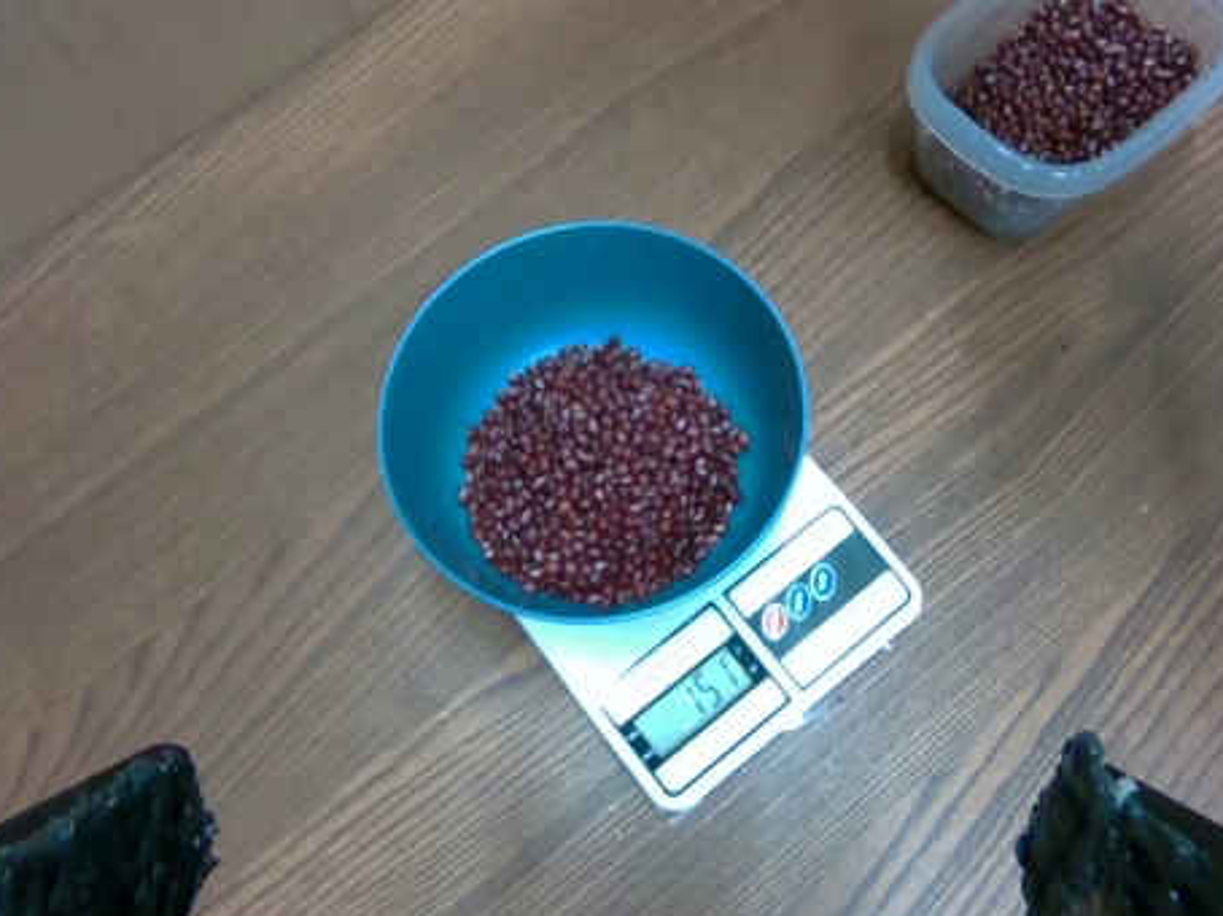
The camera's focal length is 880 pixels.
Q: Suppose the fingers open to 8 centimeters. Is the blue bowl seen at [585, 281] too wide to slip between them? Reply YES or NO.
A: YES
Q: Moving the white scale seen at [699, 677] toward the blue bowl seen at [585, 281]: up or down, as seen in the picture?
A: up
